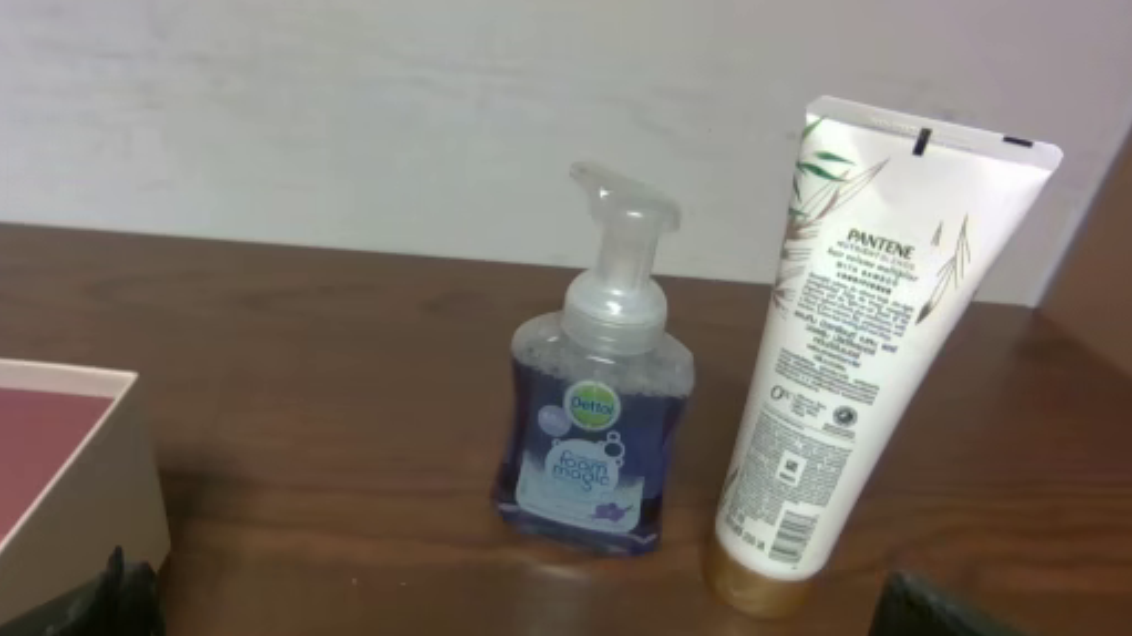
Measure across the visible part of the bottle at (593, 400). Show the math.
True size ≈ 16.4 cm
Edges: (563, 542), (641, 185)
Size in the image = sqrt((641 - 563)^2 + (542 - 185)^2) = 365 px
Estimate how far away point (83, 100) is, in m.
0.535
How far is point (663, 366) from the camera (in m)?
0.291
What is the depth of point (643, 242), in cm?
26.8
